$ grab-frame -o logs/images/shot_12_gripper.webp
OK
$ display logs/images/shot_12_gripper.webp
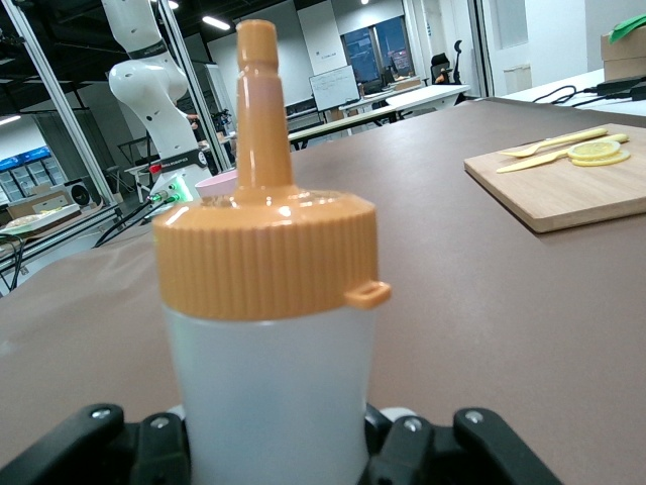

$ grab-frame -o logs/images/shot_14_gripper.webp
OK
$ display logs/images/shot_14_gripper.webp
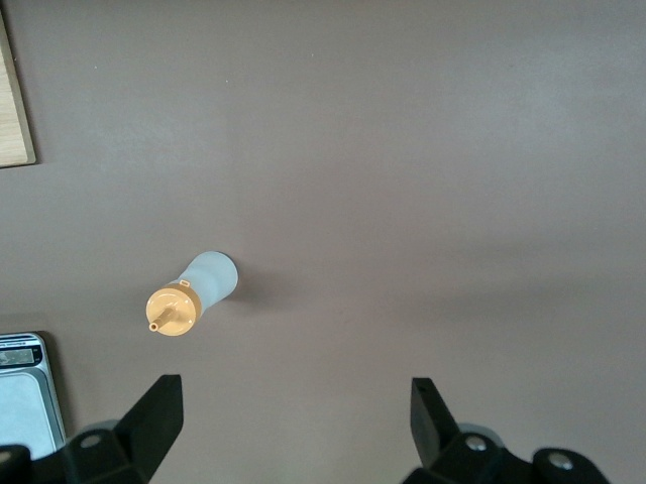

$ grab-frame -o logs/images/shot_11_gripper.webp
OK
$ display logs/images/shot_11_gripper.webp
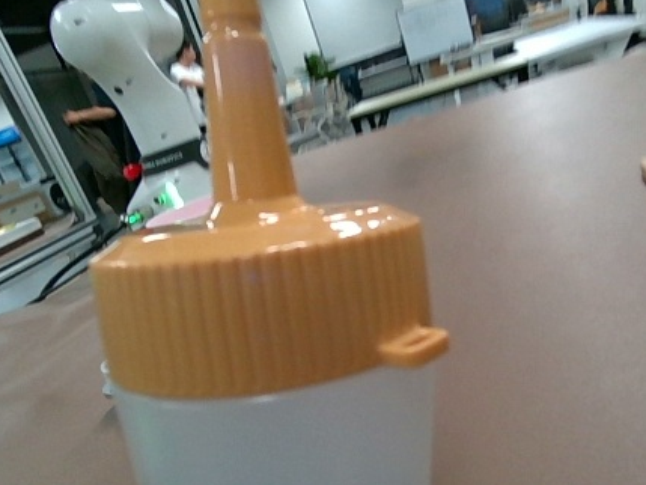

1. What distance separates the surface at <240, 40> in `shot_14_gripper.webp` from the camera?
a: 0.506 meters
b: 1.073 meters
a
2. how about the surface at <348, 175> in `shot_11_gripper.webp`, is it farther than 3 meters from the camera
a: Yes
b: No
b
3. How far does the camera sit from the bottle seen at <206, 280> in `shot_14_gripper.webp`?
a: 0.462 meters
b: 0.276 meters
a
